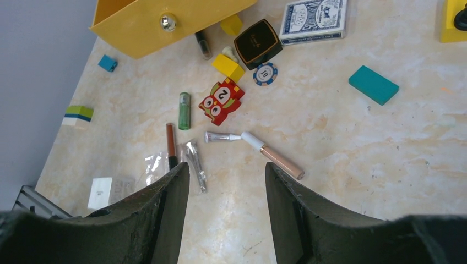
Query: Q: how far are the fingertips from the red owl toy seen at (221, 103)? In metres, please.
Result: about 0.240 m
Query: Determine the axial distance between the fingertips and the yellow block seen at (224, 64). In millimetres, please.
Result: about 257 mm
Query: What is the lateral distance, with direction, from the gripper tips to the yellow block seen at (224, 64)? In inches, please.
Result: left 0.4 in
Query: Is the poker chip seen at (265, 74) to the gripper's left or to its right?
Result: right
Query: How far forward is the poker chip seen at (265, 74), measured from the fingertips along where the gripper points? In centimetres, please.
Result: about 23.0 cm
